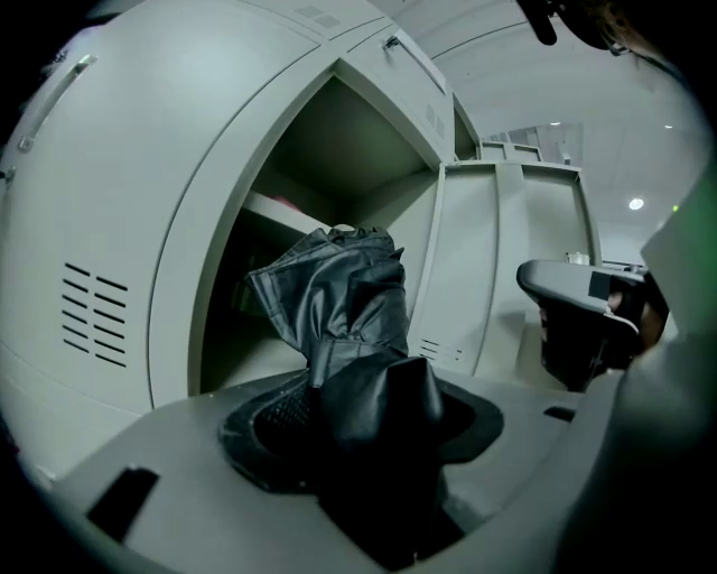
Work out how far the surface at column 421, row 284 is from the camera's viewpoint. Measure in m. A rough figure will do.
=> 0.25m
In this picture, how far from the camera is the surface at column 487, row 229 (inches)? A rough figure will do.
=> 8in
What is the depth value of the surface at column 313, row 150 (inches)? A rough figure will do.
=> 13in
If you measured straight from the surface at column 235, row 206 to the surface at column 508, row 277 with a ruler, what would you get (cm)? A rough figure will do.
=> 30cm
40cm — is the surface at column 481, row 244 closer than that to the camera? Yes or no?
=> yes
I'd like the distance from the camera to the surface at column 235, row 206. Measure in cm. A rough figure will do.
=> 10cm
